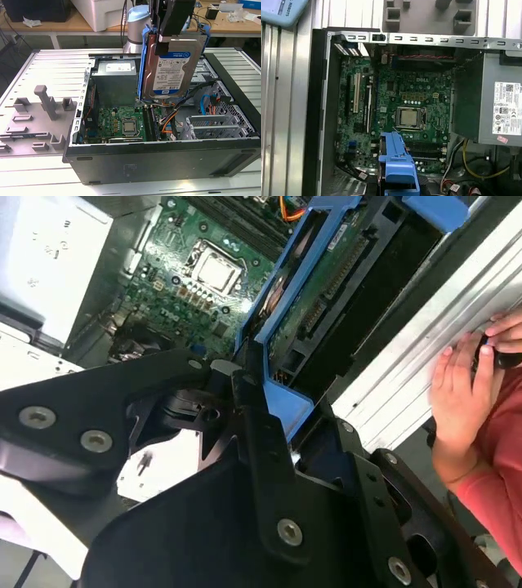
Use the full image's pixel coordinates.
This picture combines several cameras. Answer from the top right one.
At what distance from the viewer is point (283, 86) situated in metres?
0.49

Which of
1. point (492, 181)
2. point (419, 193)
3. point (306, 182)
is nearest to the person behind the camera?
point (419, 193)

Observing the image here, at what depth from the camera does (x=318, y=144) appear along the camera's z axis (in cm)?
30.8

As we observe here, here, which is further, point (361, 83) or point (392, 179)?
point (361, 83)

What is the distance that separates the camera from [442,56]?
322 mm

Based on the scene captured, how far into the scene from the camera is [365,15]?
484 mm

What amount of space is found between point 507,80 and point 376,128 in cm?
27.0

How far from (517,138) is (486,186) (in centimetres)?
18.5

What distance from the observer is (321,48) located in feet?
1.01

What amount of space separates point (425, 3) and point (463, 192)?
418mm

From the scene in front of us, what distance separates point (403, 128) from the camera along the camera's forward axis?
461 mm

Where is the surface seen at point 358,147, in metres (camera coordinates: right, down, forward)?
(-0.075, 0.110, 0.461)

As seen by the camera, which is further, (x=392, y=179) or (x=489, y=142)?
(x=489, y=142)

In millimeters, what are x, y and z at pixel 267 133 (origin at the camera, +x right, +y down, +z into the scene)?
(-300, 86, 486)

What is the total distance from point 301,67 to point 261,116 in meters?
0.15

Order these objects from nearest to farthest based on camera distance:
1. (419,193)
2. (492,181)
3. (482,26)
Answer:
1. (419,193)
2. (492,181)
3. (482,26)

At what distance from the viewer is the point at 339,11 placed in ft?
1.60

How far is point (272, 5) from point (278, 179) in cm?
40.3

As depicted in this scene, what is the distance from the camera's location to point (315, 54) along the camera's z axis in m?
0.31

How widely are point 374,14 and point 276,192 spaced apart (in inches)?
18.97

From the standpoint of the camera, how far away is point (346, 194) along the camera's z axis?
1.159 feet

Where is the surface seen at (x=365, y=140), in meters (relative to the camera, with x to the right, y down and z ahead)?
(-0.059, 0.094, 0.463)
